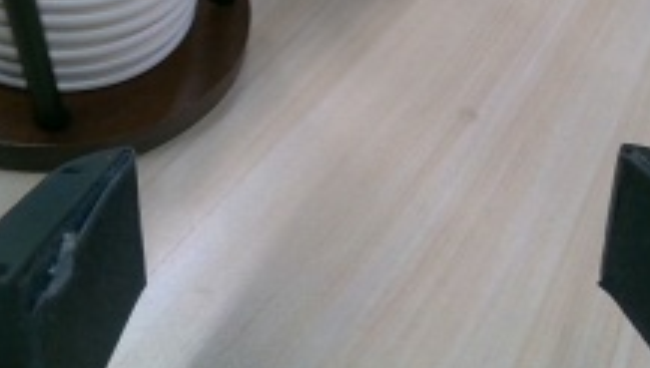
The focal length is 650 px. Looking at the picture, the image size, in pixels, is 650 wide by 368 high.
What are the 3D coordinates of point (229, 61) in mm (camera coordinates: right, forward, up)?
(-27, 178, 34)

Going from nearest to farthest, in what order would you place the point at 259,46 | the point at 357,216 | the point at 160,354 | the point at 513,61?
the point at 160,354, the point at 357,216, the point at 259,46, the point at 513,61

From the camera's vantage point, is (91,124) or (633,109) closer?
(91,124)

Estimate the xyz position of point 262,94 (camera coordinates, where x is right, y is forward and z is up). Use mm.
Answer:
(-18, 187, 26)

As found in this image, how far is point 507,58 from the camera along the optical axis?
0.732 ft

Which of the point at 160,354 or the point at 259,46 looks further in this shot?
the point at 259,46

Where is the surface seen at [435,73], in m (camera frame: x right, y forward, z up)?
(0.036, 0.211, 0.036)

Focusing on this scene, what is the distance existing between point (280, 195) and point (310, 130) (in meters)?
0.025

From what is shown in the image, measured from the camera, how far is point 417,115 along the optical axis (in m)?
0.198

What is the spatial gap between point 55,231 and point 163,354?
75 mm

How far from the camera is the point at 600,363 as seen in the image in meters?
0.166

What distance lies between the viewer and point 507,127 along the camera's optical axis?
0.670 feet

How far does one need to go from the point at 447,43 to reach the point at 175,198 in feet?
0.365

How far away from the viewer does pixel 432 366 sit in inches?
6.09

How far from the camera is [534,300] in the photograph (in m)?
0.171

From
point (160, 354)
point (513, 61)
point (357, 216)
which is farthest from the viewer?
point (513, 61)

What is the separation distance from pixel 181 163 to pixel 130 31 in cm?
3.6

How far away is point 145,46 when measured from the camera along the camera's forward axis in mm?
160

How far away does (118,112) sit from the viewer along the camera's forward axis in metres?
0.160

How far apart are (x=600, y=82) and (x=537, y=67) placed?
24mm

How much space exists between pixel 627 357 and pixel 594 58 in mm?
114

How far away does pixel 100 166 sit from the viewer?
89 mm

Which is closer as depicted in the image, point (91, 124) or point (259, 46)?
point (91, 124)
